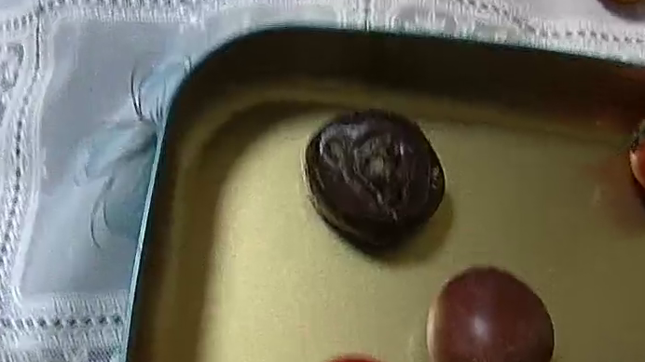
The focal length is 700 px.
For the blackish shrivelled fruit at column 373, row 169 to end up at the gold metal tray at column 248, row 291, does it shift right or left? left
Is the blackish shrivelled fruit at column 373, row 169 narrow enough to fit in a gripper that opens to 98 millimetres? Yes
